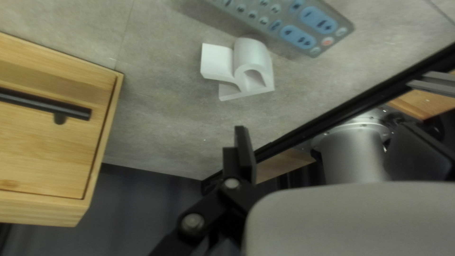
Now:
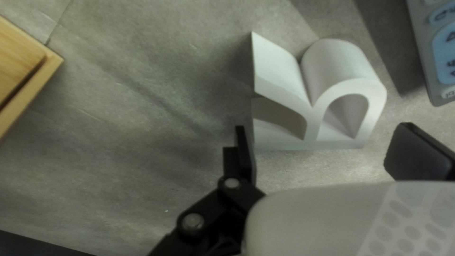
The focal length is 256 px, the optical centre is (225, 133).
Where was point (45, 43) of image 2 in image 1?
[114, 69]
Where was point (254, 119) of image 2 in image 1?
[219, 84]
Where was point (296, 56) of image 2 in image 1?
[231, 47]
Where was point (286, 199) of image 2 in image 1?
on the gripper
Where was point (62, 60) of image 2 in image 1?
[123, 74]
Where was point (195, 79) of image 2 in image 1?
[186, 68]
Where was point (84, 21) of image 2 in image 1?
[127, 57]
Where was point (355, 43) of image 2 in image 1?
[255, 37]
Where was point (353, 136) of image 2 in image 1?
[265, 85]
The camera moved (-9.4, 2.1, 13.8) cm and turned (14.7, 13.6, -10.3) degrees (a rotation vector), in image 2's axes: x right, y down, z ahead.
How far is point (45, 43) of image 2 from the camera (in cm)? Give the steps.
In image 1: (114, 69)
Lens distortion: small
With the camera's turn undone = (114, 69) rotated by (-14.7, -13.6, 10.3) degrees = (48, 106)
Disparity in y = 106 - 43 = 63 px
Pixels from centre = 106 - 133 = -27 px
Depth = (focal length * move down - pixels from centre * move ahead) / disparity = (256 * 2.1 - (-27) * 13.8) / 63 = (537.6 - (-372.6)) / 63 = 910.2 / 63 = 14.4 cm
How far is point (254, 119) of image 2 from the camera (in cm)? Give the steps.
In image 1: (219, 84)
Lens distortion: small
With the camera's turn undone = (219, 84) rotated by (-14.7, -13.6, 10.3) degrees = (160, 144)
Disparity in x = 160 - 254 = -94 px
Pixels from centre = 160 - 225 = -65 px
Depth = (focal length * move right - pixels from centre * move ahead) / disparity = (256 * (-9.4) - (-65) * 13.8) / (-94) = (-2406.4 - (-897)) / (-94) = -1509.4 / (-94) = 16.1 cm
